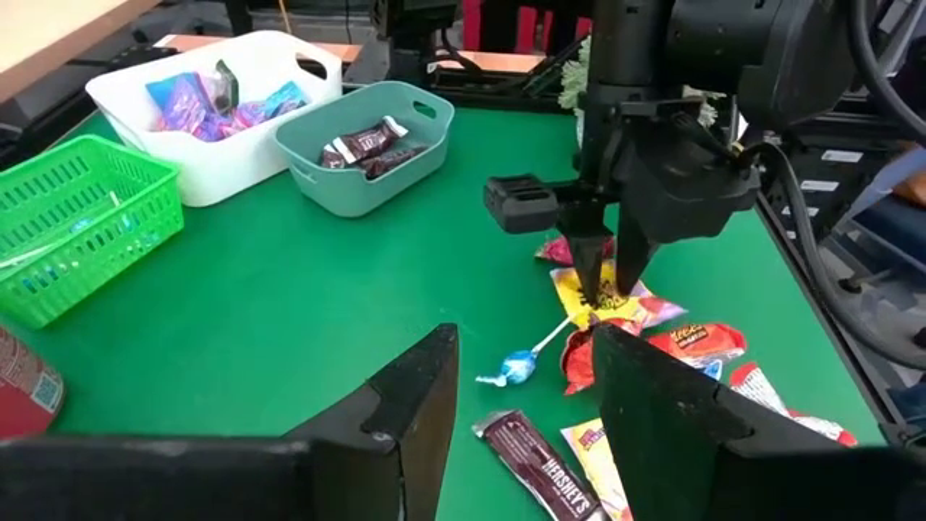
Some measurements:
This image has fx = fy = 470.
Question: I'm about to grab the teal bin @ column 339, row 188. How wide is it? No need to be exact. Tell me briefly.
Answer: Around 6 inches, I'd say.

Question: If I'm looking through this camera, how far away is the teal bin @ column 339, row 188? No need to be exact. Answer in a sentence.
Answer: It's roughly 15 inches from the lens.

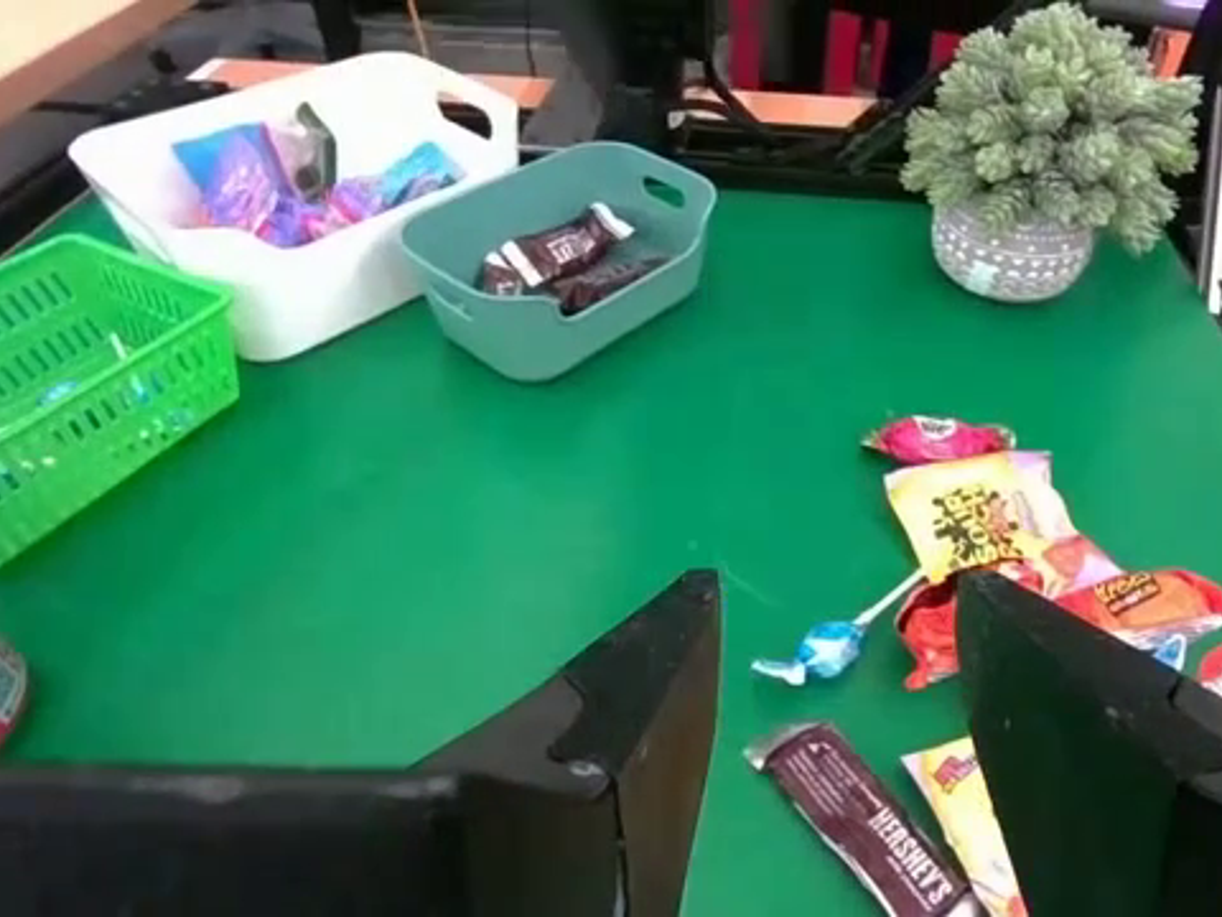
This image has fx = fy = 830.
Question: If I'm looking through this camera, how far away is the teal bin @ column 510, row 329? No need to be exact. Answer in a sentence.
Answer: It's roughly 15 inches from the lens.

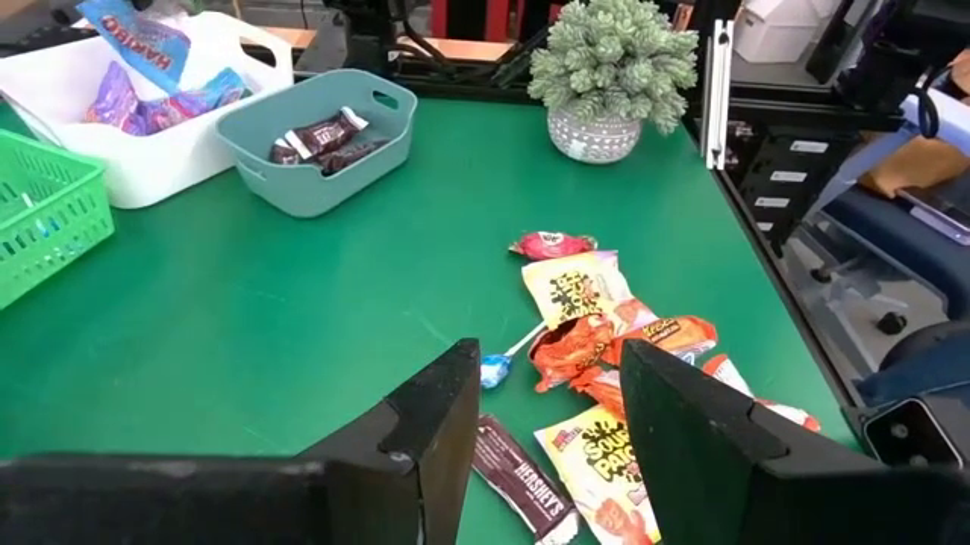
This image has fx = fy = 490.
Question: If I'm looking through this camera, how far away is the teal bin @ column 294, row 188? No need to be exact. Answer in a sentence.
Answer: It's roughly 15 inches from the lens.

